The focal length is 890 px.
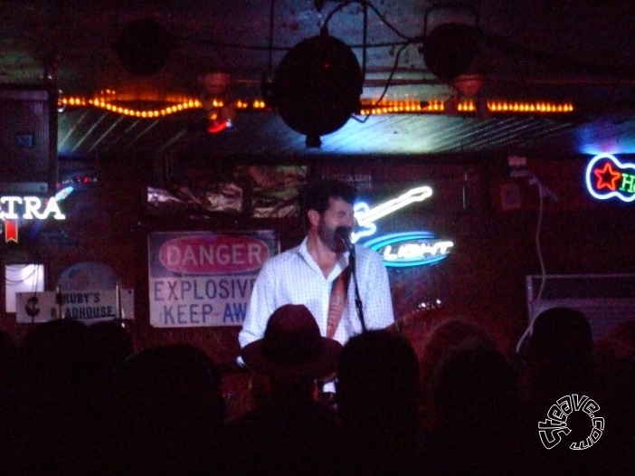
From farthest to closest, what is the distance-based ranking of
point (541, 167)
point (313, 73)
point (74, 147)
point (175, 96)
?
point (541, 167), point (74, 147), point (175, 96), point (313, 73)

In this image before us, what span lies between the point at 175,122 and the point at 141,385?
496 centimetres

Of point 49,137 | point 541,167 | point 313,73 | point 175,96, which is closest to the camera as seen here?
point 313,73

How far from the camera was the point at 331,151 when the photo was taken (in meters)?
9.17

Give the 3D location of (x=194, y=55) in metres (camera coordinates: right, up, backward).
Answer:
(-0.79, 1.18, -5.74)

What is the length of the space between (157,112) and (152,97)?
8.8 inches

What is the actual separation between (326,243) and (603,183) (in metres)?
5.41

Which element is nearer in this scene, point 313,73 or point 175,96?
point 313,73

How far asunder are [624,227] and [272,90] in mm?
6776

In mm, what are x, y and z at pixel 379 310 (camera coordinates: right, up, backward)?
(384, -451, -5488)

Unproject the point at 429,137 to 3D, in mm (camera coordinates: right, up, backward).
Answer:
(1085, 979, -8609)

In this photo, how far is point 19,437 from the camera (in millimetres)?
2738

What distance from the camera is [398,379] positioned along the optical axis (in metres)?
2.71

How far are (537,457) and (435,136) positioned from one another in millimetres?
6203

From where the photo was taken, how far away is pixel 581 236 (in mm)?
10078

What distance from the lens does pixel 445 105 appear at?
632cm

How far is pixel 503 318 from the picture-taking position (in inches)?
389

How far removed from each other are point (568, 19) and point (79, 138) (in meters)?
4.53

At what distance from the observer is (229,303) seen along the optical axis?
359 inches

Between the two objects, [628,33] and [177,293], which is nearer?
[628,33]

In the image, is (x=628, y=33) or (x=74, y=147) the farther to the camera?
(x=74, y=147)

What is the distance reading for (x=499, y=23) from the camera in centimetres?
530

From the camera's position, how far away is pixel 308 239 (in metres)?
5.90
